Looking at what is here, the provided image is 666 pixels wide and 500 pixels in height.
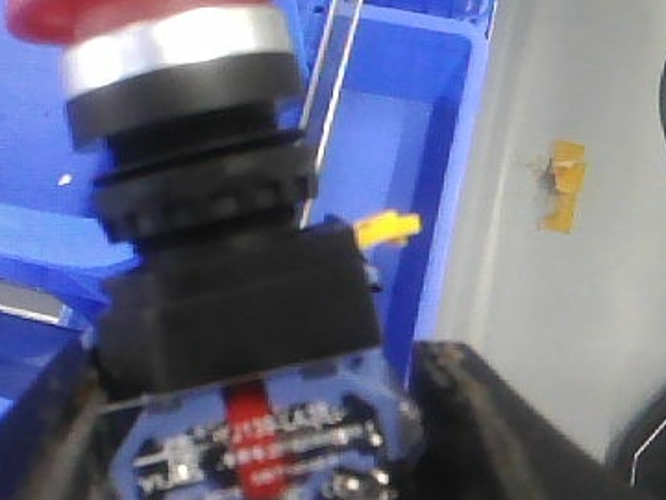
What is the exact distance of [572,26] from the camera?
1.260 metres

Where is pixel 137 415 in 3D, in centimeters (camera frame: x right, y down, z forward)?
(-2.4, 2.0, 11.1)

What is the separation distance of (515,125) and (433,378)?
1.160 meters

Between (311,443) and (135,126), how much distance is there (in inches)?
1.68

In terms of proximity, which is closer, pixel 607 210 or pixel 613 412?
pixel 613 412

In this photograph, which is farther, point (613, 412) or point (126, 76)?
point (613, 412)

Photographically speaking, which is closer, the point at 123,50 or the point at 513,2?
the point at 123,50

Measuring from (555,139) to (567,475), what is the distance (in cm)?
117.3

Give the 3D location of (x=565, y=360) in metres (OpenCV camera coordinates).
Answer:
(0.277, 0.131, 1.129)

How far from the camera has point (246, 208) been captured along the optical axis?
0.359 feet

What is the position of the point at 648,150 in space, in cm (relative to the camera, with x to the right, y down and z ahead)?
(40.0, -12.8, 119.4)

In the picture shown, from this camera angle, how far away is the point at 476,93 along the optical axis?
84.9 centimetres

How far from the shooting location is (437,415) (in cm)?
11.0

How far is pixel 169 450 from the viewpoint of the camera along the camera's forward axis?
11.0 cm

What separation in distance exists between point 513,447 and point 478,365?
2.0cm

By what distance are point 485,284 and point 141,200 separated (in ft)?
3.571

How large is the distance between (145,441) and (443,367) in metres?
0.037

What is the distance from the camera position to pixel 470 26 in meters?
0.877

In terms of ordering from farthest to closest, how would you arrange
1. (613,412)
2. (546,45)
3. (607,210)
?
(546,45), (607,210), (613,412)

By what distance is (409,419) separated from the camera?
4.40 inches

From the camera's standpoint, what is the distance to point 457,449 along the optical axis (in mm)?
104

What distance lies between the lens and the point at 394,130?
1.028m

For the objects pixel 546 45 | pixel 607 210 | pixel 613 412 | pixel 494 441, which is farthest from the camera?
pixel 546 45
